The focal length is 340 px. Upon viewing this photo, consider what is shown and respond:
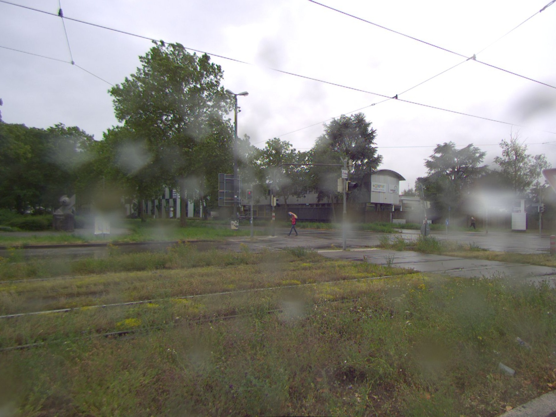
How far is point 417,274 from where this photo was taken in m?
7.79

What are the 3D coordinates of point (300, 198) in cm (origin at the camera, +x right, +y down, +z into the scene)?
(469, -189, 7071)

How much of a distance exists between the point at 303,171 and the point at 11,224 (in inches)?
1583

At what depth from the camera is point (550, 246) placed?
12.5 metres

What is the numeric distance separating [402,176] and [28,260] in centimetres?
6292

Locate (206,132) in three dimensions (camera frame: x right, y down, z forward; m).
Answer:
(-6.72, -6.93, 33.13)

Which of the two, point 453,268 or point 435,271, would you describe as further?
point 453,268

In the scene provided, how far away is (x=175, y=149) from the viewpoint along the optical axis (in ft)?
125

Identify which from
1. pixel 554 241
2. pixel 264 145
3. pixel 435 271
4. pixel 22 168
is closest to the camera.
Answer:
pixel 435 271

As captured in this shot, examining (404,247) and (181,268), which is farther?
(404,247)

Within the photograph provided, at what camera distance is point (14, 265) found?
8.50 m

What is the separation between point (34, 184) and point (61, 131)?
24.0 meters

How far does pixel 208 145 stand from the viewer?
31355 mm

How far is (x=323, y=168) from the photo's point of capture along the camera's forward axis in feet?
165

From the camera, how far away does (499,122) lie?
460 centimetres

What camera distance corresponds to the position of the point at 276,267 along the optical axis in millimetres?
9058

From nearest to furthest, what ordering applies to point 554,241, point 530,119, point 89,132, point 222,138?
point 530,119 → point 554,241 → point 222,138 → point 89,132

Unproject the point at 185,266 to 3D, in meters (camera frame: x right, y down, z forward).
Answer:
(-2.32, 1.41, 8.86)

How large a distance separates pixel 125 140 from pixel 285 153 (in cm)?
2980

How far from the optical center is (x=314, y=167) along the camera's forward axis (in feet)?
160

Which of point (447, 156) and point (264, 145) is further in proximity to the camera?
point (447, 156)

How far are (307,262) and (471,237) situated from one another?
31.4 feet

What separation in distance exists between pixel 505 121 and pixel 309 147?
146 feet
